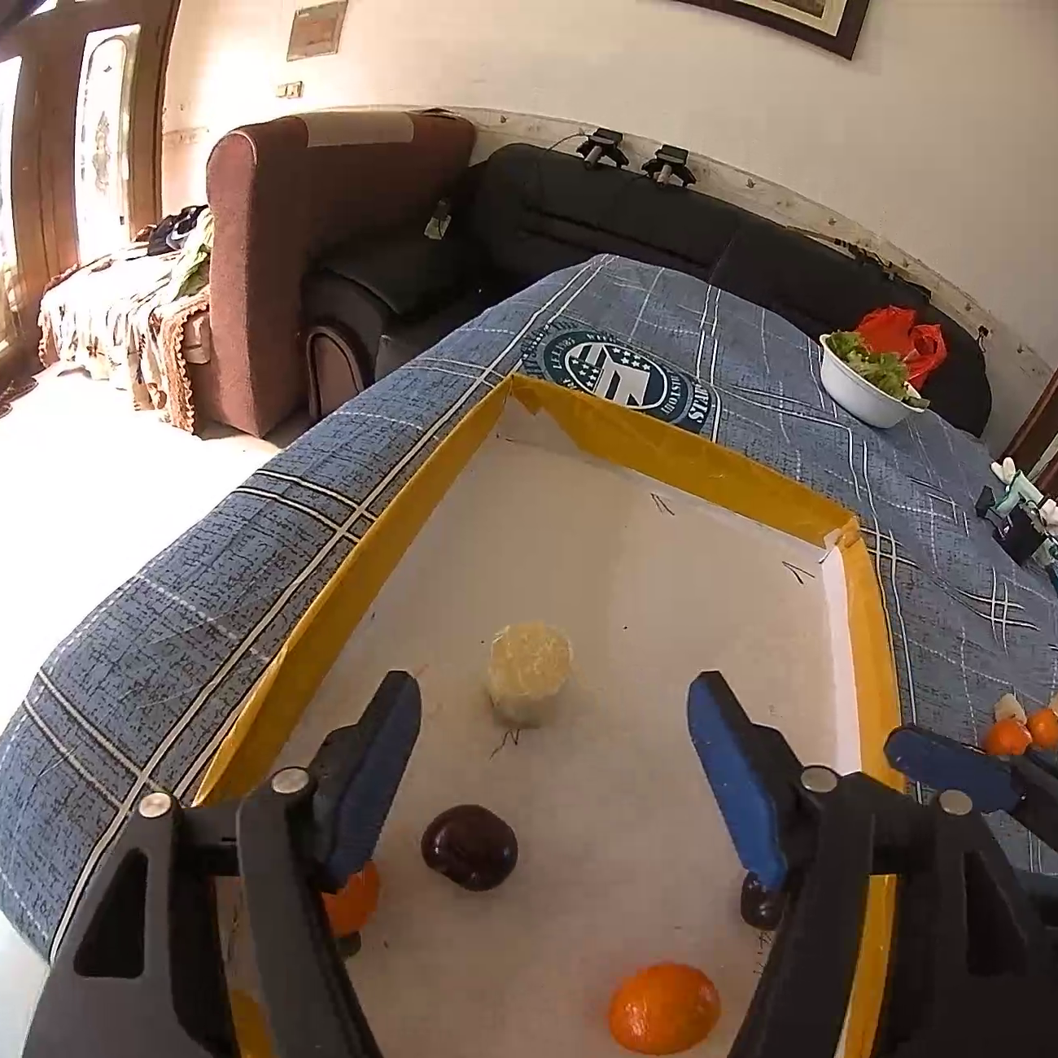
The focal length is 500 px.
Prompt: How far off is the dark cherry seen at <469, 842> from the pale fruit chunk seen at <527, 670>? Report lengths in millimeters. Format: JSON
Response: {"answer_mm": 61}

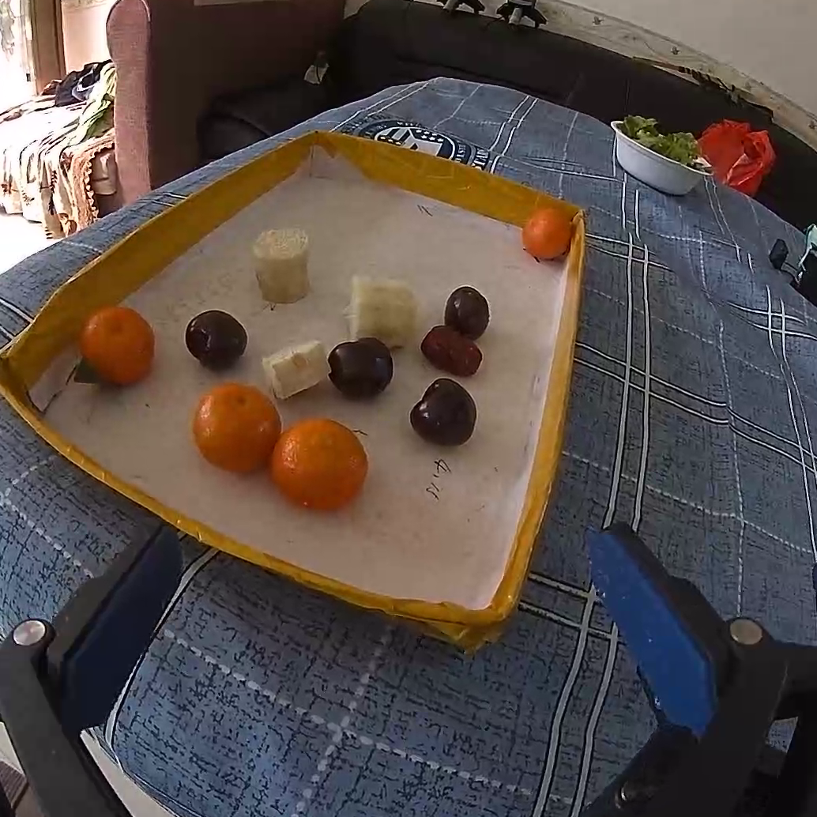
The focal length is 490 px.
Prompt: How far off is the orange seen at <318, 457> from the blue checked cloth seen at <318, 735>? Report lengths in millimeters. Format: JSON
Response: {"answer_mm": 97}

